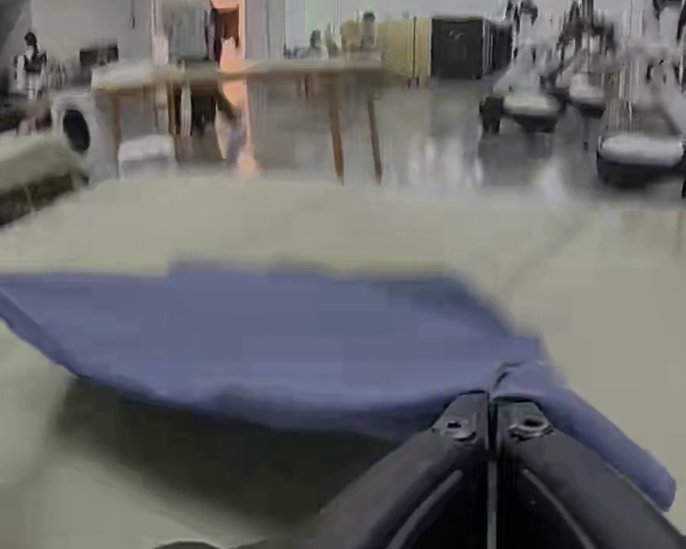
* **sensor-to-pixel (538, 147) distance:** 10 ft
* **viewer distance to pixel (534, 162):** 9 ft
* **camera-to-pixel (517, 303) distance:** 2 ft
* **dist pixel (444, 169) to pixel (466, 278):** 8 ft
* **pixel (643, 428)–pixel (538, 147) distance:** 11 ft
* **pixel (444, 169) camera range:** 9 ft
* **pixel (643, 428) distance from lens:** 1 ft
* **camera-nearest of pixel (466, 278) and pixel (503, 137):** pixel (466, 278)
